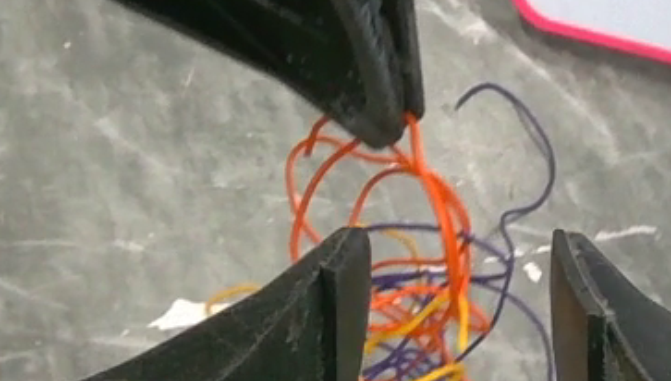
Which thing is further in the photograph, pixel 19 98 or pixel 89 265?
pixel 19 98

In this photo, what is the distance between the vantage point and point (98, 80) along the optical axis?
0.35 metres

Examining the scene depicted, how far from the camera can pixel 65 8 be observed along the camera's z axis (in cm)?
36.6

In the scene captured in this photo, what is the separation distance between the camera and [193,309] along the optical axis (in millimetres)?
322

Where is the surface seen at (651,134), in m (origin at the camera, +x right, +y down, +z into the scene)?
(0.151, -0.027, 0.365)

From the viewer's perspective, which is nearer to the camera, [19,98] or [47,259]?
[47,259]

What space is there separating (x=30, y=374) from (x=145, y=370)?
0.791 ft

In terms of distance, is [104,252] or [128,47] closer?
[104,252]

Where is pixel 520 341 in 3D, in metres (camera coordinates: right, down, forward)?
(0.076, 0.062, 0.325)

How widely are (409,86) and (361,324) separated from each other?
61 millimetres

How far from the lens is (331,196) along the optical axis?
1.123 ft

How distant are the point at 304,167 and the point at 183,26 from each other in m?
0.17

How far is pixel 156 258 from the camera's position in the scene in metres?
0.33

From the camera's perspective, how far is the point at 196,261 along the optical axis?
1.081 feet

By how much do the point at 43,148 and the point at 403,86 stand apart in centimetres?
20.8

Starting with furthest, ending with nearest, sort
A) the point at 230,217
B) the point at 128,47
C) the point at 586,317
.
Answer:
the point at 128,47 > the point at 230,217 > the point at 586,317

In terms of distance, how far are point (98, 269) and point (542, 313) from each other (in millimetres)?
175

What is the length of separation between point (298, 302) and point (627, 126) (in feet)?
0.98

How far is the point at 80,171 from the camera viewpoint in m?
0.34

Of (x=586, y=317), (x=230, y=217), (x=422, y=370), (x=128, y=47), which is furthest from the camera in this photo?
(x=128, y=47)

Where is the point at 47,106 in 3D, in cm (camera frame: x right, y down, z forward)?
(-11.4, -3.5, 34.9)

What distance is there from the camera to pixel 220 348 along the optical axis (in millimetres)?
94

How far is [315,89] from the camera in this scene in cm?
18.3
